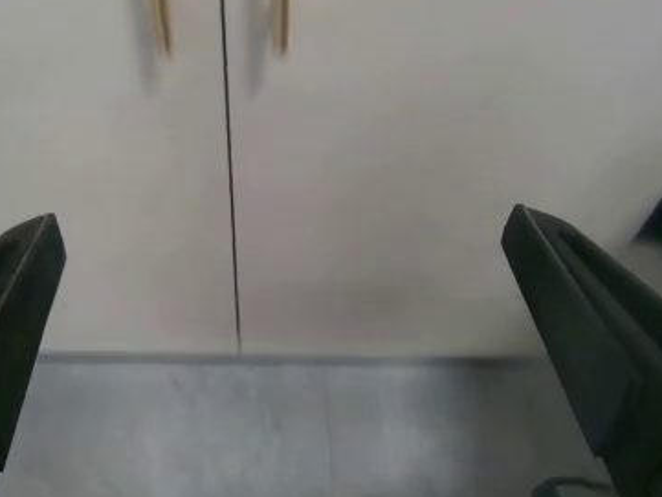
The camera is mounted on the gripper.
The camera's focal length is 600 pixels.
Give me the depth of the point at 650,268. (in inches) 25 inches
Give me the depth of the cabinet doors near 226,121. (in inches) 18 inches
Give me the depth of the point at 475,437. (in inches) 32 inches
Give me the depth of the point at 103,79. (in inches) 16 inches
